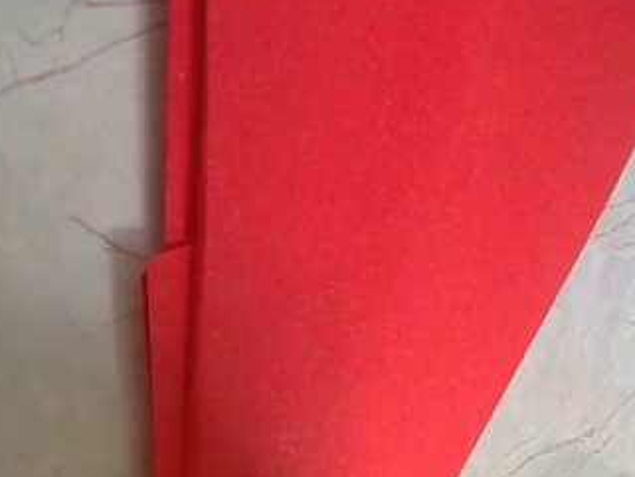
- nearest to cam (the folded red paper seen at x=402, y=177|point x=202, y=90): point x=202, y=90
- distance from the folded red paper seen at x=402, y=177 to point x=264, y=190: 21 mm
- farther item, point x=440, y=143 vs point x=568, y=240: point x=568, y=240
